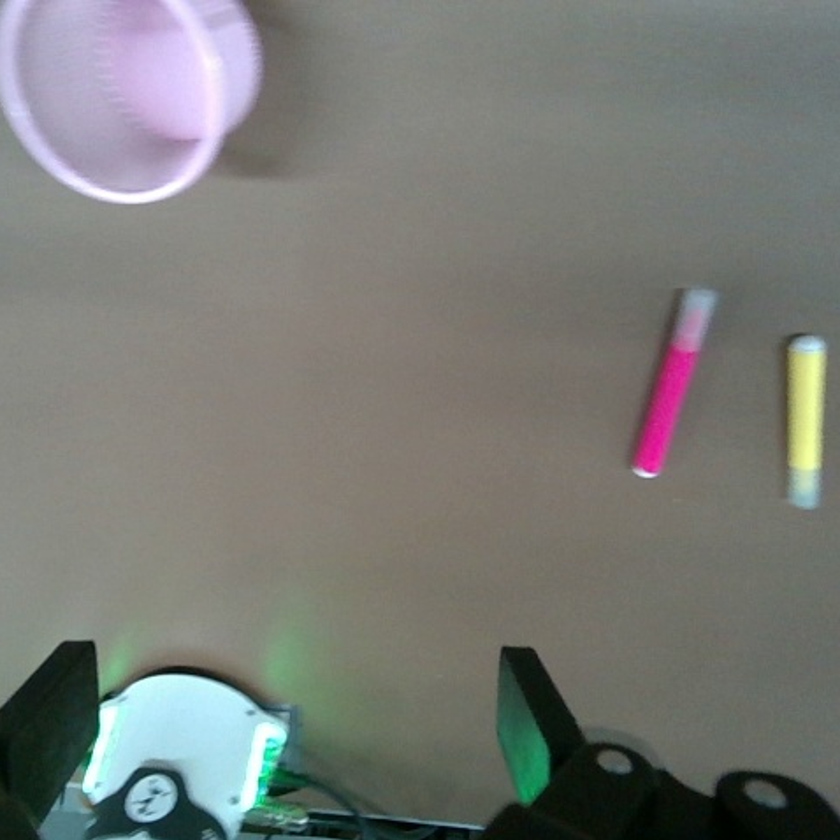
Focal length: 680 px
(1) To slide the pink marker seen at (x=696, y=306) away from the centre of the photo, which side of it should I push, right or left?
(A) right (B) left
Solution: B
(2) To grab the yellow marker seen at (x=805, y=350), should the gripper move toward the right or left side of the image?
(A) left (B) right
Solution: B
